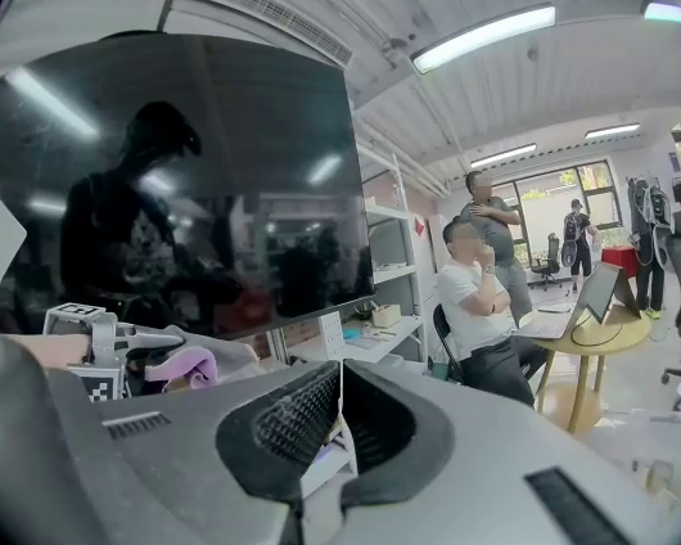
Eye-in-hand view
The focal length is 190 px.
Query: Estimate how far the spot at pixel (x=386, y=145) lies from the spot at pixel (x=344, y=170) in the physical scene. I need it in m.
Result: 2.456 metres
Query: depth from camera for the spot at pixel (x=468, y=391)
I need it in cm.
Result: 6.3 centimetres
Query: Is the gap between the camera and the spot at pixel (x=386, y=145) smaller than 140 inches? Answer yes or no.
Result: yes
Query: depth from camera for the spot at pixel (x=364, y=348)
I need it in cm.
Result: 115.7 centimetres
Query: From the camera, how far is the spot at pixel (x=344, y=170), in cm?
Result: 45.5 centimetres
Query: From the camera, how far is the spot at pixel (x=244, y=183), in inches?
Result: 12.7 inches
